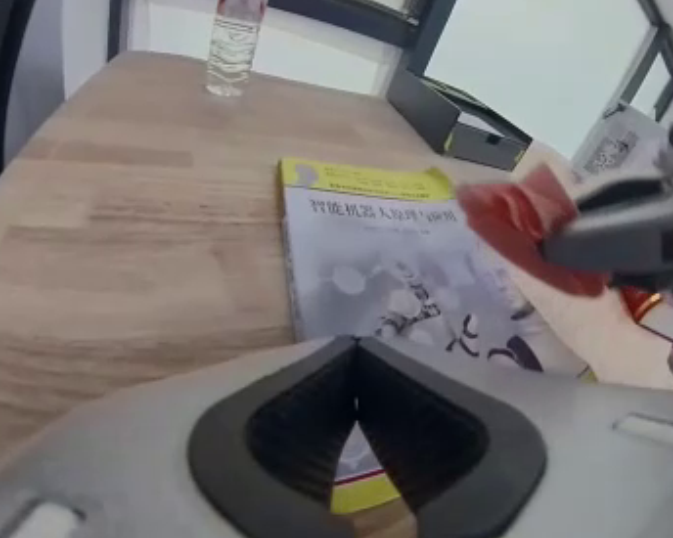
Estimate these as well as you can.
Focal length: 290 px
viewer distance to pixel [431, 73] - 874mm
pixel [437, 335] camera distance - 186mm
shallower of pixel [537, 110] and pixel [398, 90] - pixel [398, 90]
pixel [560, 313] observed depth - 260mm
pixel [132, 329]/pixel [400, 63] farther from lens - pixel [400, 63]
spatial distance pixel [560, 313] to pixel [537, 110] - 1454mm
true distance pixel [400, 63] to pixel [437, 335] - 982mm
